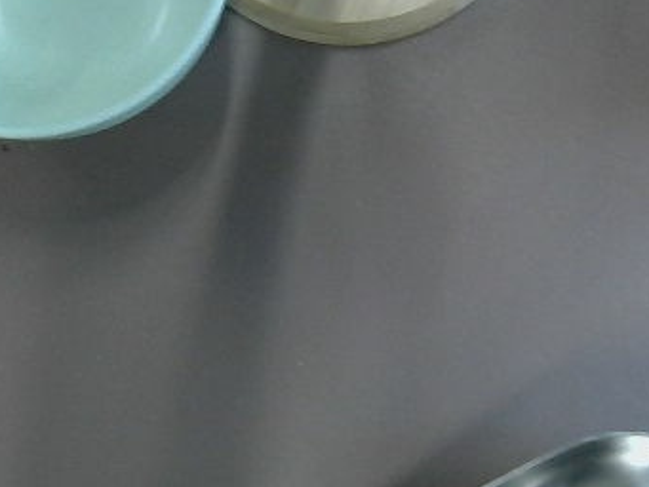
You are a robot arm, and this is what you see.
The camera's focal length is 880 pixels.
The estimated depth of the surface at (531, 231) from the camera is 33.3 cm.
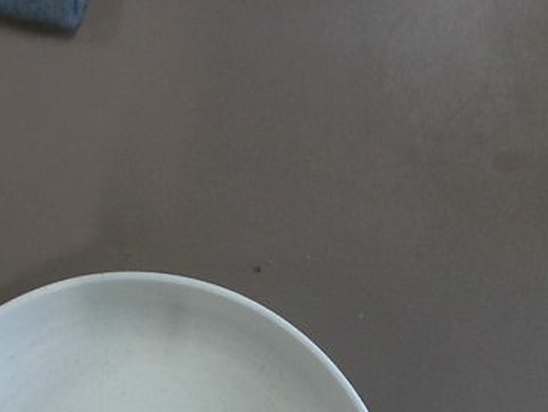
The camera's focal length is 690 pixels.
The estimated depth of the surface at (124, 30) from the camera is 31.0 cm.
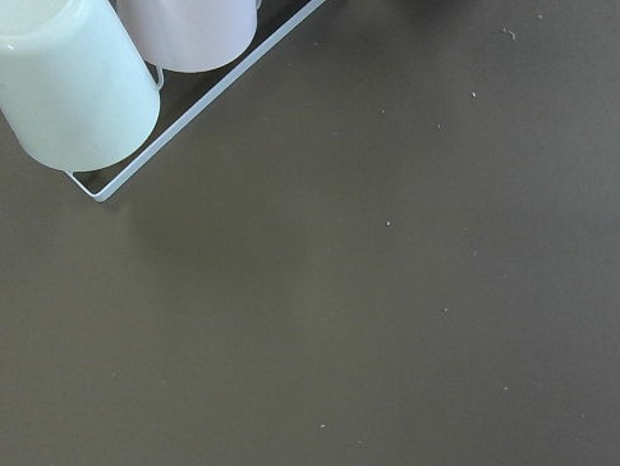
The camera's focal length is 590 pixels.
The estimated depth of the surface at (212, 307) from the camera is 37.5 cm.
